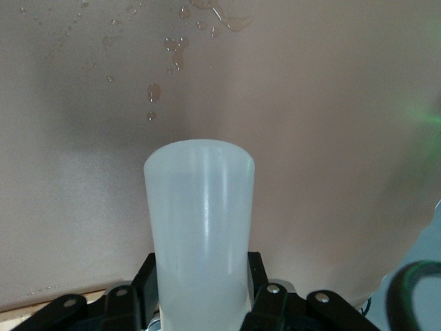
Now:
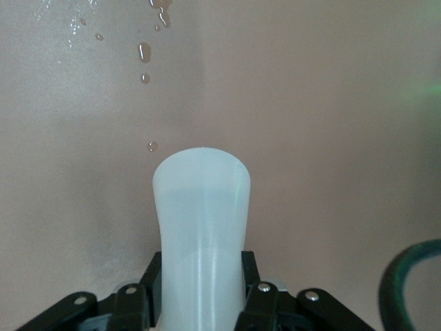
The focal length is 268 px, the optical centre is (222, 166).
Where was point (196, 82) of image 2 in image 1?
[199, 119]
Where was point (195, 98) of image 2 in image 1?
[196, 133]
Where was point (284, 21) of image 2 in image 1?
[299, 64]
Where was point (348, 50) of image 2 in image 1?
[353, 92]
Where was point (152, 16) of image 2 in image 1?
[166, 59]
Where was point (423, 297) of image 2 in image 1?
[349, 271]
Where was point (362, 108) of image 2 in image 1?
[349, 141]
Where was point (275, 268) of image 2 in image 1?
hidden
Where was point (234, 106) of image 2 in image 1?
[231, 140]
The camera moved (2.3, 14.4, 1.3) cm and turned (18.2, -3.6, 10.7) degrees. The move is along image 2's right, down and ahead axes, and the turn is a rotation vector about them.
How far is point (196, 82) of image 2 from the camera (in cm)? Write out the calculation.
Same point in image 1: (199, 119)
Lens distortion: small
Without the rotation = (199, 119) rotated by (-18.2, 3.6, -10.7) degrees = (216, 208)
Shift in y = 208 - 82 = 126 px
Pixels from centre = 208 - 166 = 42 px
Depth = (focal length * move down - pixels from centre * move ahead) / shift = (268 * 14.4 - 42 * 1.3) / 126 = (3859.2 - 54.6) / 126 = 3804.6 / 126 = 30.2 cm
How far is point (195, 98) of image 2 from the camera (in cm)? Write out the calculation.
Same point in image 1: (196, 133)
Lens distortion: small
Without the rotation = (196, 133) rotated by (-18.2, 3.6, -10.7) degrees = (215, 222)
Shift in y = 222 - 98 = 124 px
Pixels from centre = 222 - 166 = 56 px
Depth = (focal length * move down - pixels from centre * move ahead) / shift = (268 * 14.4 - 56 * 1.3) / 124 = (3859.2 - 72.8) / 124 = 3786.4 / 124 = 30.5 cm
